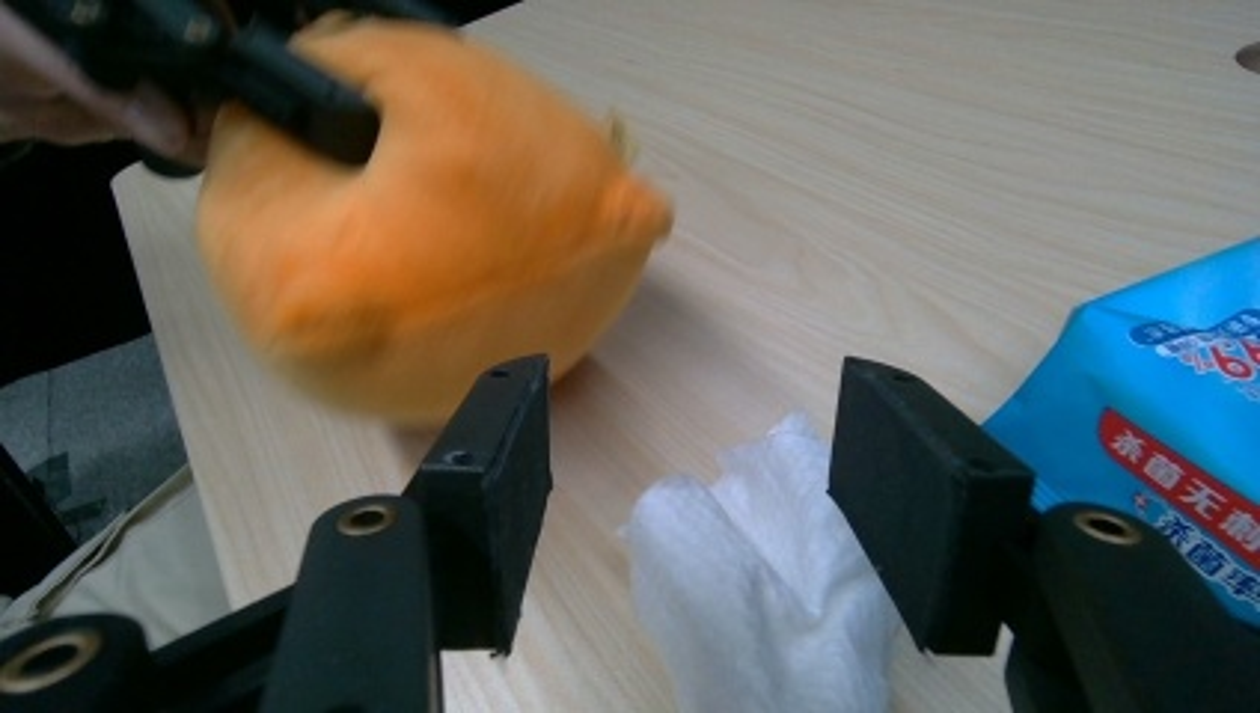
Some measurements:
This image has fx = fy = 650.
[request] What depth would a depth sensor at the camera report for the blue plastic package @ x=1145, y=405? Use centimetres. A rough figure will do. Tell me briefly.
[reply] 13 cm from the camera.
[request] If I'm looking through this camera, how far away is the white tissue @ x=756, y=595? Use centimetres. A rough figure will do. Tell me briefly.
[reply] Depth: 12 cm.
